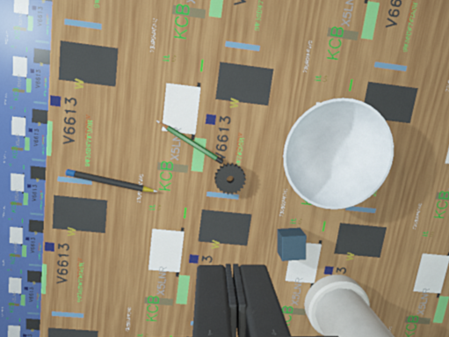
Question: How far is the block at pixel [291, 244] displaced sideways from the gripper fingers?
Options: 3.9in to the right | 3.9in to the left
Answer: 3.9in to the right

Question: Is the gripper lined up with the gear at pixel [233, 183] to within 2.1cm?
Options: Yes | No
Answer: No

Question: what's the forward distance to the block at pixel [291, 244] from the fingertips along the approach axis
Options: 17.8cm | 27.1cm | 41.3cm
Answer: 27.1cm

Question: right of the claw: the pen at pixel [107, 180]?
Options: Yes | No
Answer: No

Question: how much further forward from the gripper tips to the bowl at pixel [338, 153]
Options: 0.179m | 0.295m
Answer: 0.295m

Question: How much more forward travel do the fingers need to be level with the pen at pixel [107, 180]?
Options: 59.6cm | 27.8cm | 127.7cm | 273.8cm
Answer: 27.8cm

